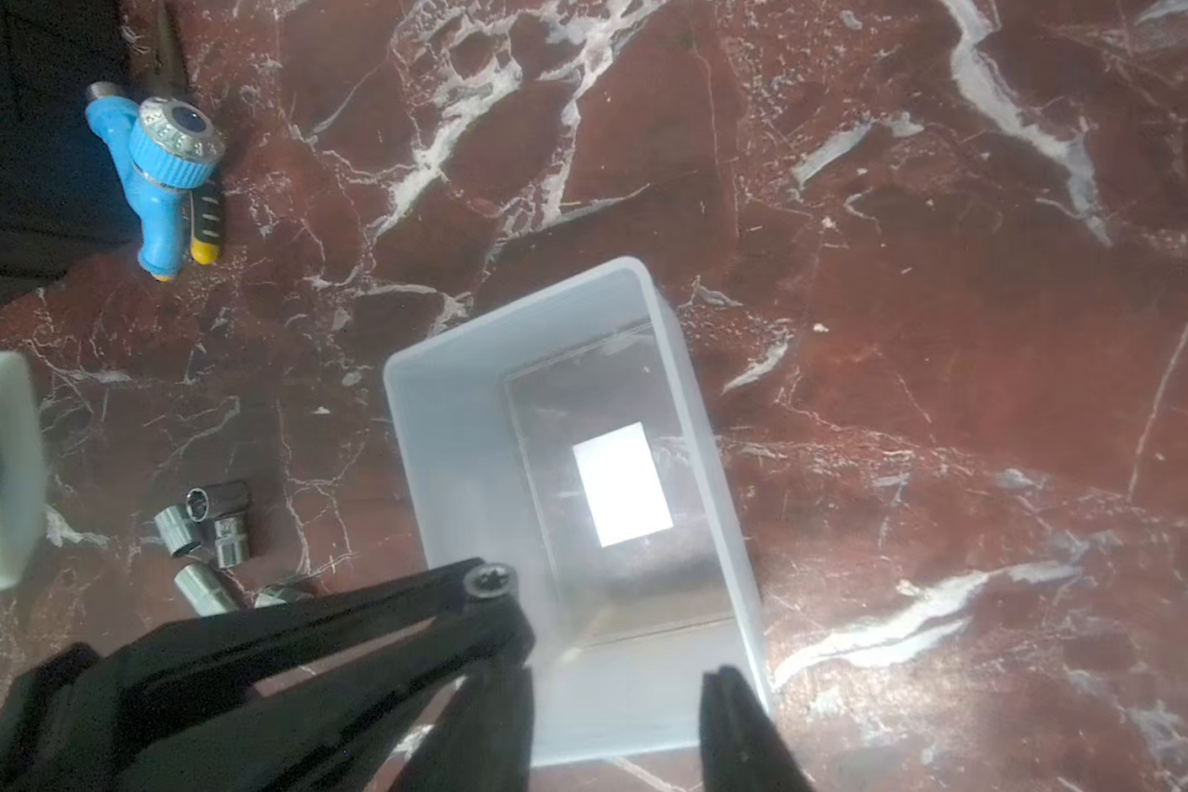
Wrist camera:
is the white label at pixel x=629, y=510 more than 2cm across
Yes
Hey, the place where the translucent storage box at pixel x=561, y=460 is: how would the white label at pixel x=629, y=510 have to move to get there, in the camera's left/right, up/down and forward/back? Give it in centimetres.
3.2cm to the left, 1.9cm up and 1.2cm forward
